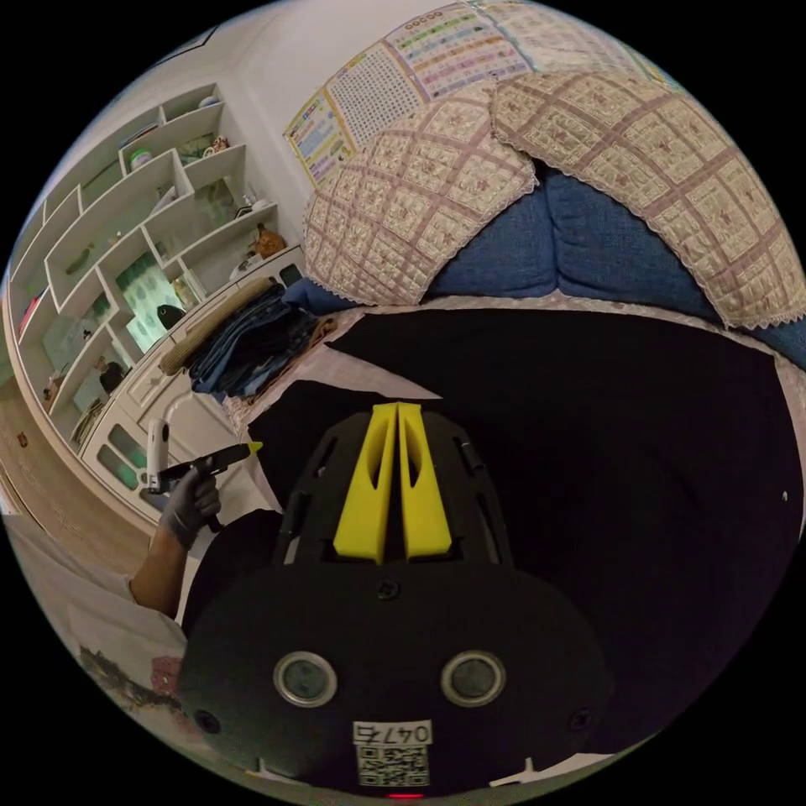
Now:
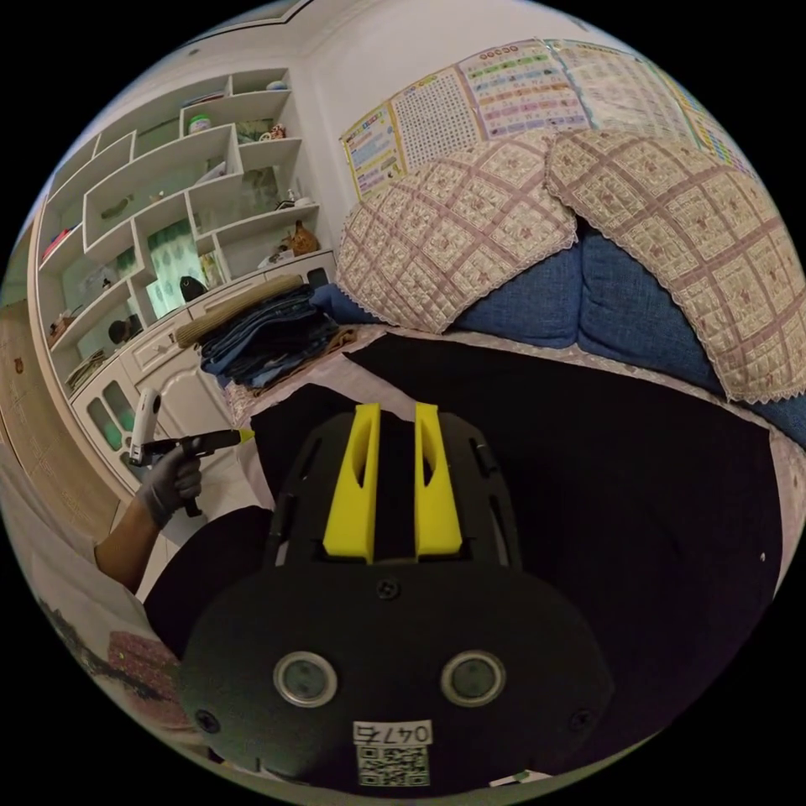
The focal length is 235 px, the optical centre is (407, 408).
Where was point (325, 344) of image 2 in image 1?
[307, 339]
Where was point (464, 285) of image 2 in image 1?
[431, 250]
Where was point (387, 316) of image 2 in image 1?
[363, 297]
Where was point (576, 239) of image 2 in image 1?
[537, 182]
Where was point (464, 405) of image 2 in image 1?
[447, 371]
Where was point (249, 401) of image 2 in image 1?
[245, 410]
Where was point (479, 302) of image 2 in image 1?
[449, 264]
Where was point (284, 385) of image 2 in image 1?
[274, 387]
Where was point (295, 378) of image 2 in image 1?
[284, 378]
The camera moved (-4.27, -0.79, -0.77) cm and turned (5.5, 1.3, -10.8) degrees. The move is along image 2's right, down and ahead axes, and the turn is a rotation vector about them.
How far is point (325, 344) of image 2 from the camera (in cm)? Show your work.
In image 1: (307, 339)
Lens distortion: small
Without the rotation = (307, 339) rotated by (-5.5, -1.3, 10.8) degrees = (316, 345)
Disparity in x = 316 - 325 = -9 px, too small to triangulate
Estimated depth ≈ 100.4 cm
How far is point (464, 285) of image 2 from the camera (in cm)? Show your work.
In image 1: (431, 250)
Lens distortion: too large to triangulate
Estimated depth ≈ 70.2 cm
